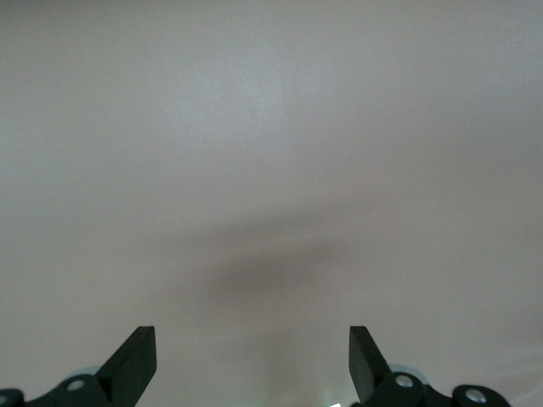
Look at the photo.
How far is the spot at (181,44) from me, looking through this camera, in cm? about 54.2 centimetres
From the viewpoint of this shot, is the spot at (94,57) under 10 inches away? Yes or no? no
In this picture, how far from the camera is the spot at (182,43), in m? about 0.542 metres
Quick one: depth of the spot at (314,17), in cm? about 54.5 centimetres
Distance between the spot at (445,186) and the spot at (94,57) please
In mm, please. about 655 millimetres
